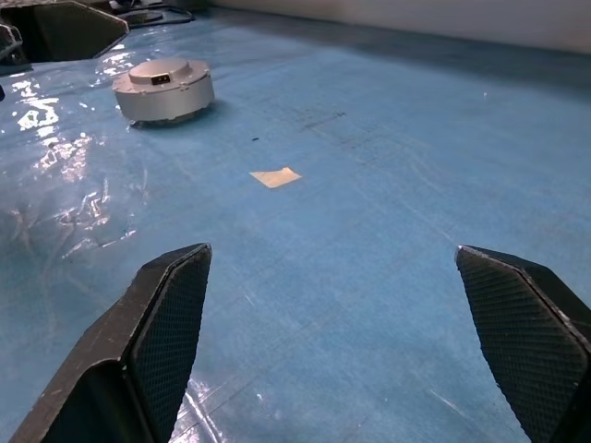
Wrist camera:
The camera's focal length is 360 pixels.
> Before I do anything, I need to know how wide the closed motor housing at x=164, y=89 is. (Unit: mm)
88 millimetres
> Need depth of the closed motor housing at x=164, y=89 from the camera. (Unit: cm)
Estimated at 31.6 centimetres.
